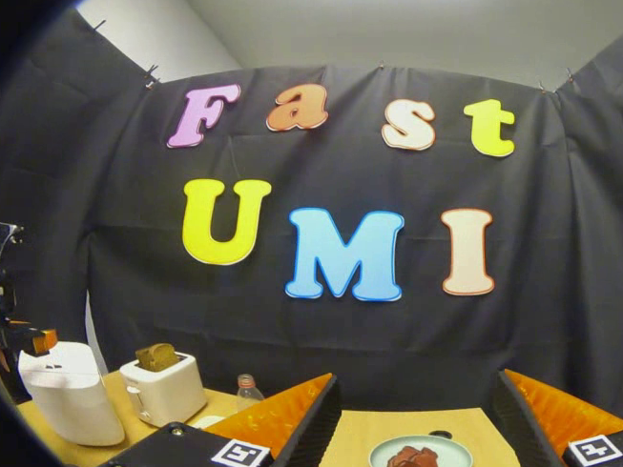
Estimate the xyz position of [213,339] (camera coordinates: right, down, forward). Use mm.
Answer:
(-365, 392, 967)

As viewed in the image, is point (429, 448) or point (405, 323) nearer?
point (429, 448)

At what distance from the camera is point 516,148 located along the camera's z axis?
91.6 centimetres

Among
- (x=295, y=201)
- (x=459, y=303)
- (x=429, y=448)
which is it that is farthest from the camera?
(x=295, y=201)

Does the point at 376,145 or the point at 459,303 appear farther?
the point at 376,145

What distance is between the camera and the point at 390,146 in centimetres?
99.9

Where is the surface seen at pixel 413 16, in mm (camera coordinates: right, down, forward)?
(530, -1795, 1603)

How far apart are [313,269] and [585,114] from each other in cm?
120.9

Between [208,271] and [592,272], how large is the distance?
1.243 m

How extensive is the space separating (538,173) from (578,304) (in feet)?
1.833

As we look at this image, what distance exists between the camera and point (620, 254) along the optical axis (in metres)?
0.533

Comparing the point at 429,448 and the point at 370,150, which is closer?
the point at 429,448

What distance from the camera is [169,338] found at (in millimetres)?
990

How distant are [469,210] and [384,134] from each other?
422 millimetres

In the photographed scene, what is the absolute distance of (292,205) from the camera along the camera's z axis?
1.009 meters

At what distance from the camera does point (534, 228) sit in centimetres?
82.7

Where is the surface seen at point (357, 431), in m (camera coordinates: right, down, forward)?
(0.064, 0.538, 0.597)

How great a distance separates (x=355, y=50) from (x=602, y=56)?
6.821 ft

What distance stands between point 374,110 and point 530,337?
106.1cm

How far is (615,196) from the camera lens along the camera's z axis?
0.581m

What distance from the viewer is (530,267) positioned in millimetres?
797

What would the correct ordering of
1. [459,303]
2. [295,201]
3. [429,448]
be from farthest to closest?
[295,201] → [459,303] → [429,448]

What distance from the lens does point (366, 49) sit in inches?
84.83
